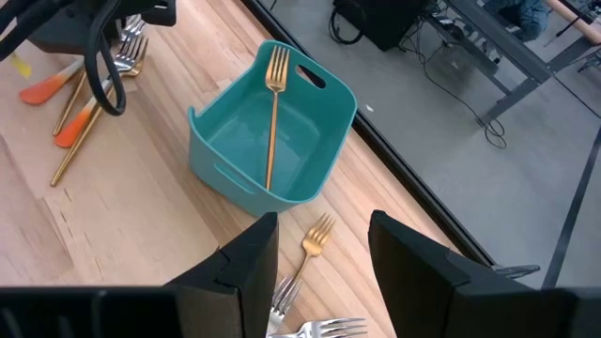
Q1. A stop to keep the orange handle at (34, 95) from being dragged toward the gripper should go on which side of the orange handle at (34, 95), right or left, in the camera's view?
A1. right

Q2. Reading the image from right to left, which do you come to first, the thin gold utensil at (317, 235) or the orange handle at (34, 95)?
A2. the thin gold utensil

